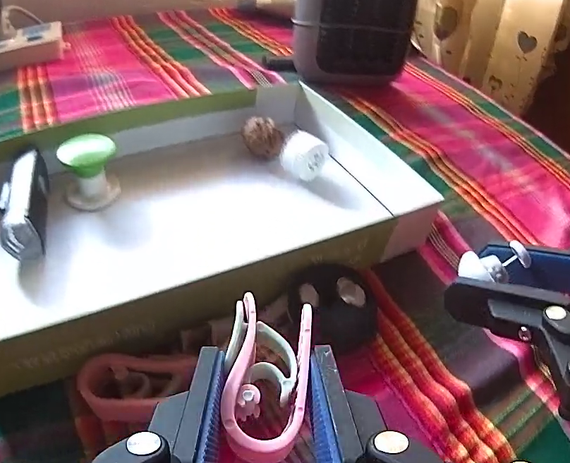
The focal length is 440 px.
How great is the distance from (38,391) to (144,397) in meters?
0.049

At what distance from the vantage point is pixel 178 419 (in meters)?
0.082

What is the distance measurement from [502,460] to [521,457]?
1.2 centimetres

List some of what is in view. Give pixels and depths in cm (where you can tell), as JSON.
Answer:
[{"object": "green-capped spool", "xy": [87, 170], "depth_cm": 21.8}, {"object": "white cap", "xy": [302, 153], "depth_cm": 25.8}, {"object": "darker pink clip", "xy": [130, 389]}, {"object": "green-and-white box", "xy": [153, 313], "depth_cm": 15.7}, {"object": "black flashlight", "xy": [23, 207], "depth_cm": 18.4}, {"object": "walnut", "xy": [262, 133], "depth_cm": 27.1}]

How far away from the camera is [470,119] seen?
40.6 cm

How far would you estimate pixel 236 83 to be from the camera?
379 millimetres

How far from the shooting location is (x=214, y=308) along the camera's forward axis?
0.176m

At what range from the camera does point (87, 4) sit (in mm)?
509

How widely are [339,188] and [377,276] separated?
0.236 feet

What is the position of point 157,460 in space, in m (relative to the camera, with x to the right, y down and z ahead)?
(-0.023, 0.042, 0.069)

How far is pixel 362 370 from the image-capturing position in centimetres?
18.3

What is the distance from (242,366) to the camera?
0.353 ft

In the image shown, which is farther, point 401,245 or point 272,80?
point 272,80

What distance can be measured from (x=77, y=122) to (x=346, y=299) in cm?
18.6

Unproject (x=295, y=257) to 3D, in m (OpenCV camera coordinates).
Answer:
(0.005, 0.011, 0.183)

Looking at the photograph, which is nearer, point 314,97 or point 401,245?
point 401,245

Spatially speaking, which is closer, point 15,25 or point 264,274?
point 264,274

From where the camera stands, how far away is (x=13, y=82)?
1.122ft
